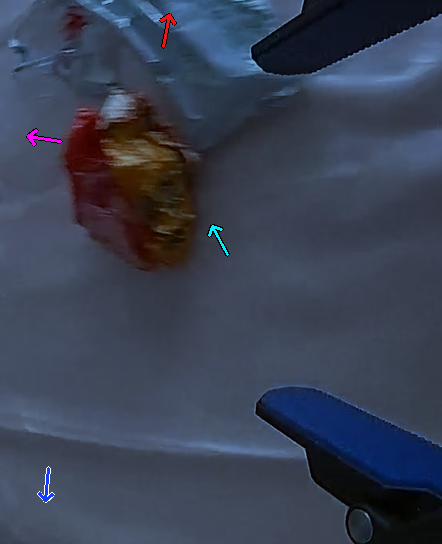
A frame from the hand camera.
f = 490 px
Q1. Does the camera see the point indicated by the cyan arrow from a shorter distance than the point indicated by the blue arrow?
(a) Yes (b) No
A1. (a) Yes

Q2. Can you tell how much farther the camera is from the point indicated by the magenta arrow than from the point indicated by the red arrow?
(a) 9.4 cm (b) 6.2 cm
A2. (b) 6.2 cm

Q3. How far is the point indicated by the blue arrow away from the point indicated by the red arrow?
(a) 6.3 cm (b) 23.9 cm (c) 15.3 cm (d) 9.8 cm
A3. (b) 23.9 cm

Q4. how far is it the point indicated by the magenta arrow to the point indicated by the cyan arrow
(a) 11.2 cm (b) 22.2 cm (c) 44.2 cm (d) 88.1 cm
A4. (a) 11.2 cm

